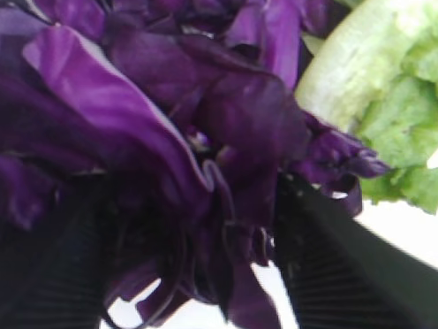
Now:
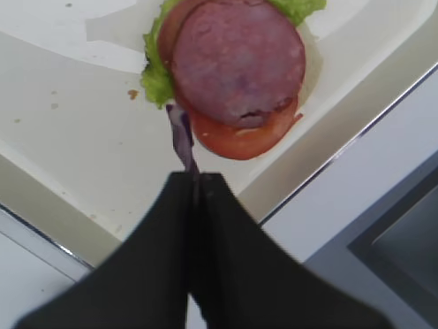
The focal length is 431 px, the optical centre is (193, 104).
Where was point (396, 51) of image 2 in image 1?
out of view
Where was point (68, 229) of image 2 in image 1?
out of view
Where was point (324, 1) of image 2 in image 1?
out of view
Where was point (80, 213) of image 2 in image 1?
out of view
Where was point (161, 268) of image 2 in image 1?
on the gripper
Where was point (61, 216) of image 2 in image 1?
out of view
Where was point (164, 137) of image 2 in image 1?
out of view
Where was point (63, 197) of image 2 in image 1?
out of view
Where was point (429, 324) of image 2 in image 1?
out of view
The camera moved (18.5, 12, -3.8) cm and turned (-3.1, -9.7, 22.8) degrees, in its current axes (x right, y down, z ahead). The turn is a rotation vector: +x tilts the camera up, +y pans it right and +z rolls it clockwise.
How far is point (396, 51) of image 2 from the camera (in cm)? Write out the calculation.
Same point in image 1: out of view, so can't triangulate
Depth by eye ≈ 24.0 cm
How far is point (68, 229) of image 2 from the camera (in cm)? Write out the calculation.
Same point in image 1: out of view, so can't triangulate
Depth by eye ≈ 24.8 cm
